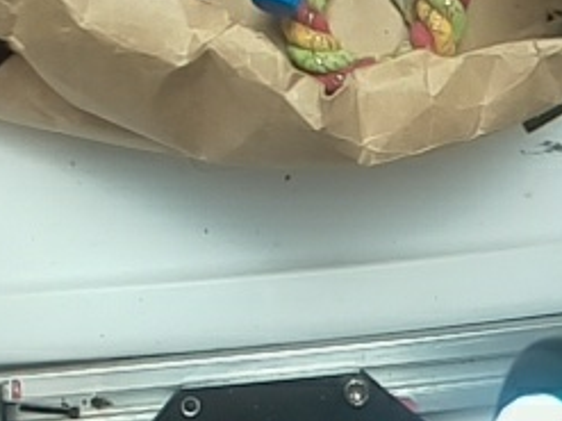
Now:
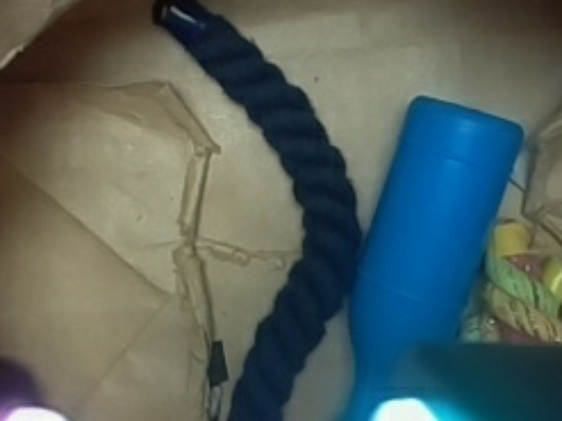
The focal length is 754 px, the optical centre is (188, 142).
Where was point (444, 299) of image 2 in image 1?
out of view
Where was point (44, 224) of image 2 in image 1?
out of view
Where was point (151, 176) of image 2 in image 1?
out of view
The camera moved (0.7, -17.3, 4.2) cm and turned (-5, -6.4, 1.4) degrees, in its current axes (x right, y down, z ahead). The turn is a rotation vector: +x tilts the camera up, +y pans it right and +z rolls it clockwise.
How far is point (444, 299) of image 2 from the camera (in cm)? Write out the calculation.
In image 1: out of view, so can't triangulate
Depth by eye: about 21.5 cm
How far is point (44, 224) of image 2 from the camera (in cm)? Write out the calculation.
In image 1: out of view, so can't triangulate
Depth by eye: about 24.9 cm
